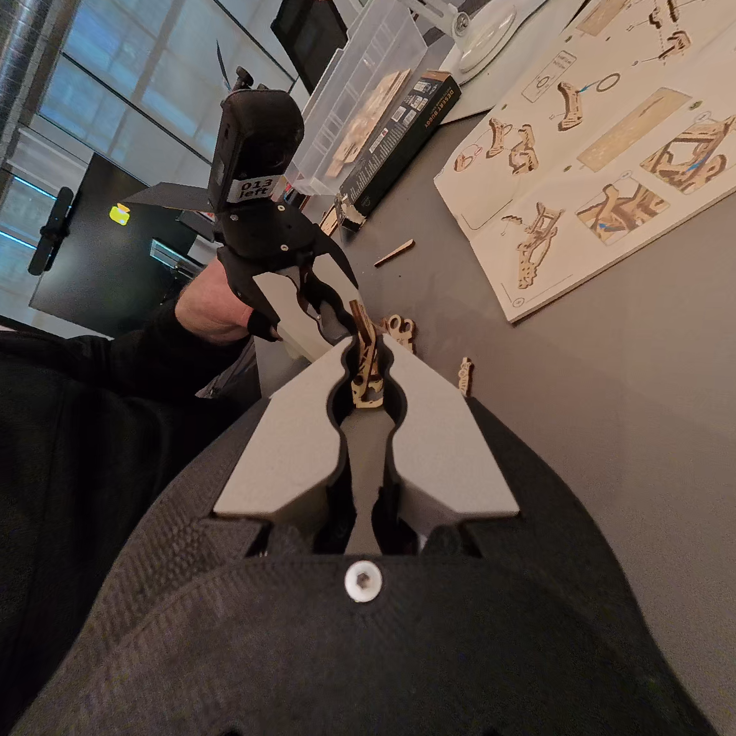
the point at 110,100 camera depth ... 3.66 metres
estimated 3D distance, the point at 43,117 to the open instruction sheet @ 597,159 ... 5.78 metres
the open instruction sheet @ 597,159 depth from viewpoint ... 0.17 metres
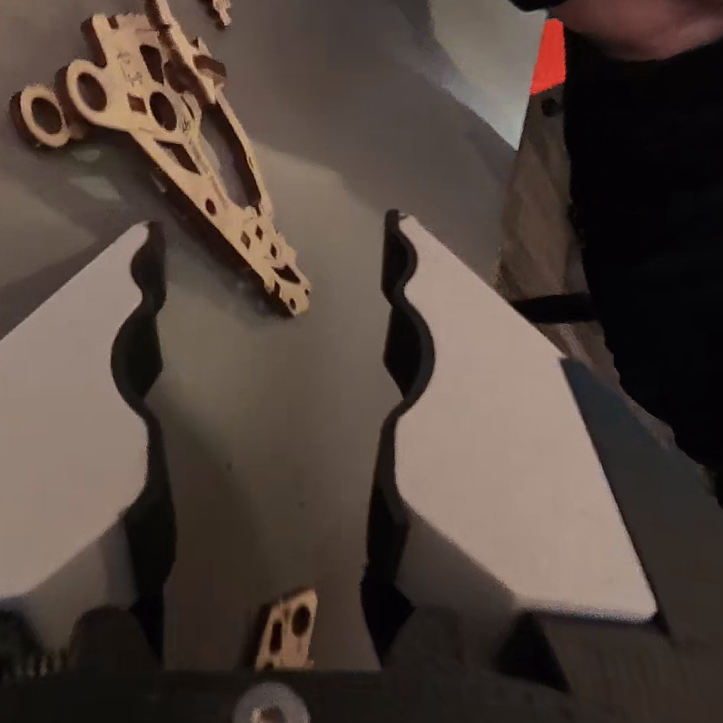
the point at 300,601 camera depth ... 0.18 metres
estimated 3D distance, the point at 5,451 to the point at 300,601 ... 0.12 metres
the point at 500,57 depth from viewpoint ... 0.33 metres
